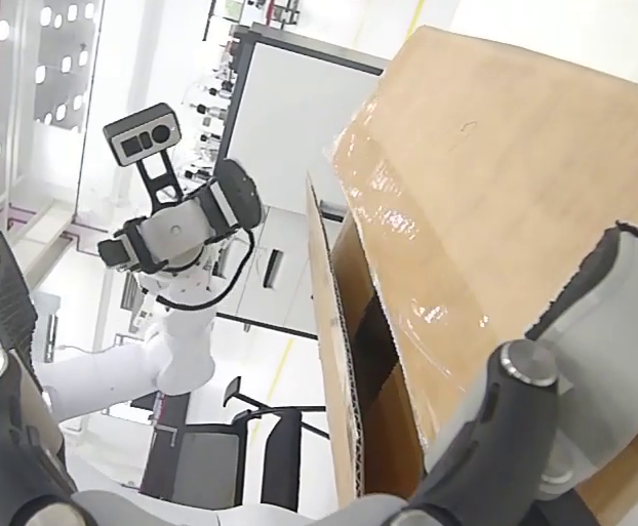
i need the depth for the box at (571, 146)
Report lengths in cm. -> Looks like 15.5 cm.
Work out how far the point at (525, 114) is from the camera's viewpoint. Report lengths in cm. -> Its depth is about 17.9 cm.
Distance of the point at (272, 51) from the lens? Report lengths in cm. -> Somewhere near 91.4 cm.
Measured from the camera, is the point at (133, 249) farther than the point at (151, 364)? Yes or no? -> No.
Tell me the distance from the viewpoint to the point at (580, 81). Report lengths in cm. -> About 16.0 cm.
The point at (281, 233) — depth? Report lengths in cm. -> 112.6 cm, roughly.
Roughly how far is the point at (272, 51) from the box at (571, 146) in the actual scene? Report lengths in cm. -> About 85.3 cm apart.
